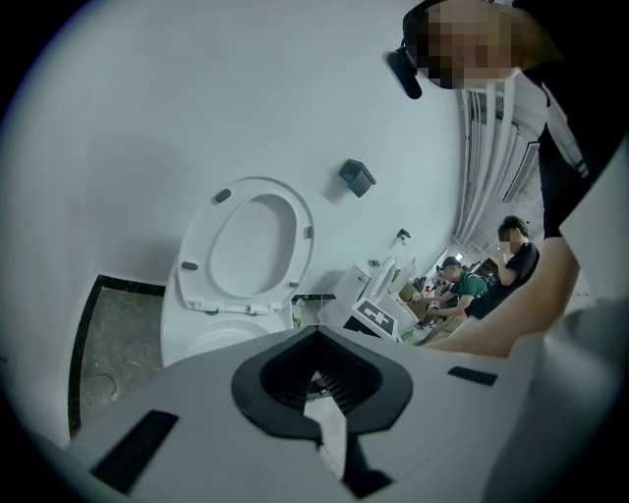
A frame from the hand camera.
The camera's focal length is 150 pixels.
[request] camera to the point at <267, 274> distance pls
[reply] Approx. 46.8 cm.
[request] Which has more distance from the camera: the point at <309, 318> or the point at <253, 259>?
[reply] The point at <309, 318>.
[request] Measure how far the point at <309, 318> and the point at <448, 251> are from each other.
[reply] Approx. 625.8 cm.
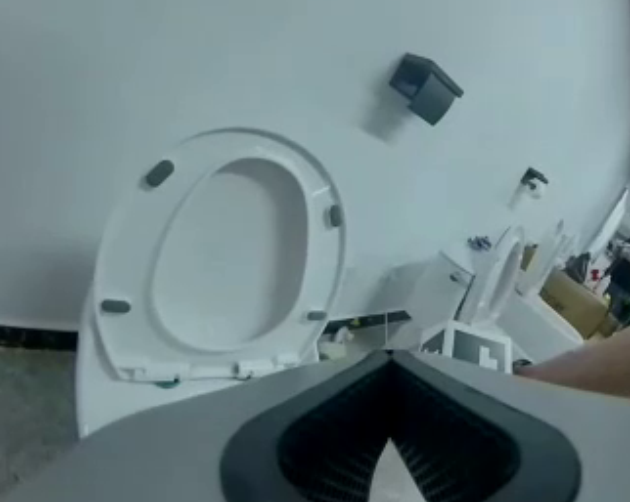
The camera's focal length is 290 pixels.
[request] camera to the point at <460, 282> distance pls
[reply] Approx. 102.8 cm.
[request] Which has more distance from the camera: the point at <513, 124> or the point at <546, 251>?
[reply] The point at <546, 251>.
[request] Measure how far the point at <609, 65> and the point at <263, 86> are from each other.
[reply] Approx. 238.1 cm.
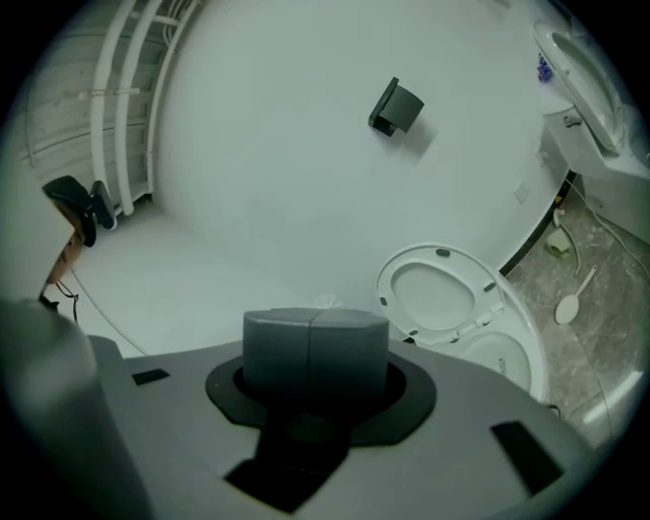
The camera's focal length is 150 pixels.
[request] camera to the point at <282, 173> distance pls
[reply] Approx. 68.0 cm.
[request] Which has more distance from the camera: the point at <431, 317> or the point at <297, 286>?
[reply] The point at <297, 286>.
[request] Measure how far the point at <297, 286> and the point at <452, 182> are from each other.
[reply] Approx. 106.8 cm.
